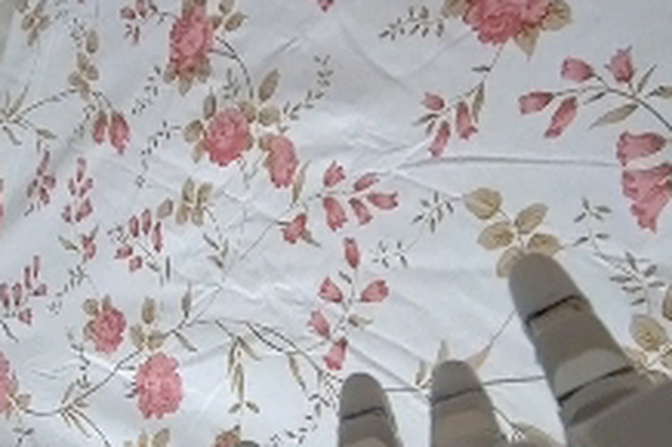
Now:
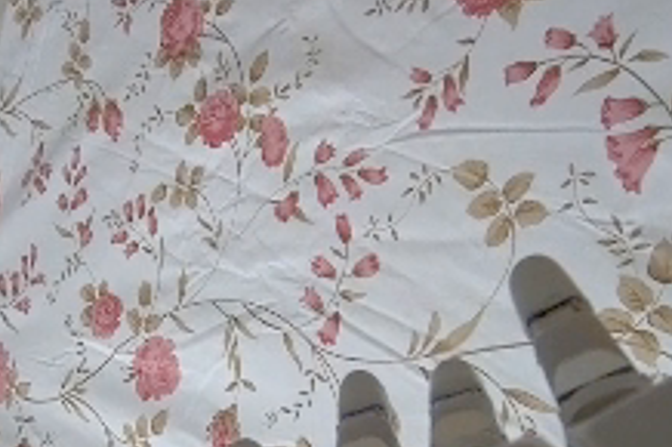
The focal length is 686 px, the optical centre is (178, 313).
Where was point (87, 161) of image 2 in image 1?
[93, 174]
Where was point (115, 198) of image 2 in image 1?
[120, 212]
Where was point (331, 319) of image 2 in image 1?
[337, 344]
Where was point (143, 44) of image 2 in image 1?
[151, 57]
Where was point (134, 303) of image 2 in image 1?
[137, 319]
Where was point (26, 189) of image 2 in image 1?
[30, 199]
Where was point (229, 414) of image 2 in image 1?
[232, 435]
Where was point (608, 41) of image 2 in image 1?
[626, 75]
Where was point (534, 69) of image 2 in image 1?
[550, 100]
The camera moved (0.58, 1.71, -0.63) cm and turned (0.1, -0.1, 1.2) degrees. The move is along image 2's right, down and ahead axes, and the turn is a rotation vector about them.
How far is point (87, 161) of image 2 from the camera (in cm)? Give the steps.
In image 1: (93, 174)
Lens distortion: small, but non-square pixels can throw off triangulation
Estimated depth ≈ 75.8 cm
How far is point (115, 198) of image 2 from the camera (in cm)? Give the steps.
In image 1: (120, 212)
Lens distortion: small, but non-square pixels can throw off triangulation
Estimated depth ≈ 72.7 cm
